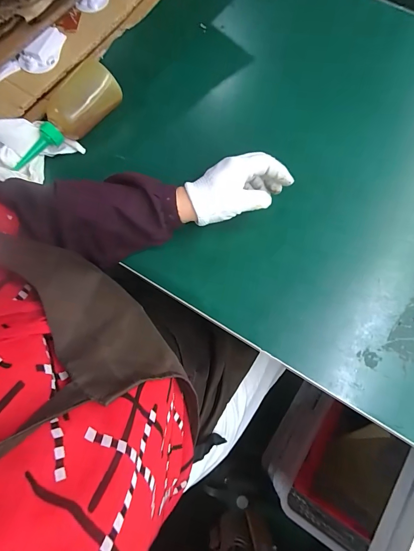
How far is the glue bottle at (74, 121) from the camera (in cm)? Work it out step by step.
Edges: (13, 170), (110, 72)
True size ≈ 19.1 cm
Size in pixels = sqrt((110 - 13)^2 + (170 - 72)^2) = 138 px
Focal length ≈ 320 px
Distance from the camera = focal length * true size / size in pixels = 320 * 19.1 / 138 = 44.3 cm
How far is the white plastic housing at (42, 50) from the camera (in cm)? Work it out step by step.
Edges: (23, 70), (64, 34)
True size ≈ 7.9 cm
Size in pixels = sqrt((64 - 23)^2 + (70 - 34)^2) = 55 px
Distance from the camera = focal length * true size / size in pixels = 320 * 7.9 / 55 = 46.0 cm
